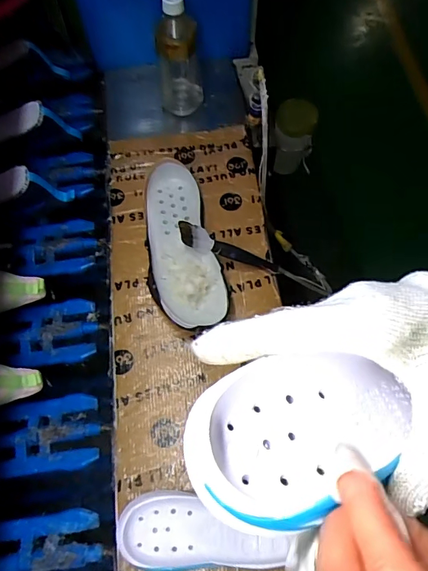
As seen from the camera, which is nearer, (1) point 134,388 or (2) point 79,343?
(1) point 134,388

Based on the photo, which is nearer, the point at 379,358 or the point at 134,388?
the point at 379,358

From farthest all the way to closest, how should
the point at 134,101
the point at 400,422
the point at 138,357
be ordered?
the point at 134,101
the point at 138,357
the point at 400,422

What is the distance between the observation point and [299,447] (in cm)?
21.6

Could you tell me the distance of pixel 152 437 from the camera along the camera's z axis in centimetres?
54.0

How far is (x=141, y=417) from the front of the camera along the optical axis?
550mm

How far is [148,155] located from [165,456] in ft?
1.536

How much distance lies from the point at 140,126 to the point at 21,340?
16.22 inches

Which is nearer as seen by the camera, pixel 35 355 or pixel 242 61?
pixel 35 355

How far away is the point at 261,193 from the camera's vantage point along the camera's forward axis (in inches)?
26.95

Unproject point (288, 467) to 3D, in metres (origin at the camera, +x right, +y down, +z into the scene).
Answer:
(0.036, 0.087, 0.209)

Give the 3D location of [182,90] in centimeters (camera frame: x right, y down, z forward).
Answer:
(-5.5, -34.2, 76.8)

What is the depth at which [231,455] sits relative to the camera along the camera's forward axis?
20.6 centimetres

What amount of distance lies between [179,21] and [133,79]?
195 mm

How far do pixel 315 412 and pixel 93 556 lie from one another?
0.432 meters

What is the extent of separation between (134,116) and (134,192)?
0.576 feet

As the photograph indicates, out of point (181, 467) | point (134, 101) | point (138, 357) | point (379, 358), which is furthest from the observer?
point (134, 101)

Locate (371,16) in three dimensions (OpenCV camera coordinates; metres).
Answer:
(0.736, -1.258, 2.050)

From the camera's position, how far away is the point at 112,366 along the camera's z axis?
1.909ft

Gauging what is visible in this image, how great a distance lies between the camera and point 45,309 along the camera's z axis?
0.659m

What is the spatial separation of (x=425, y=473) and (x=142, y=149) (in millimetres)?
657

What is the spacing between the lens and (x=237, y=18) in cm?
79.4

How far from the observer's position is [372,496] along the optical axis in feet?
0.530
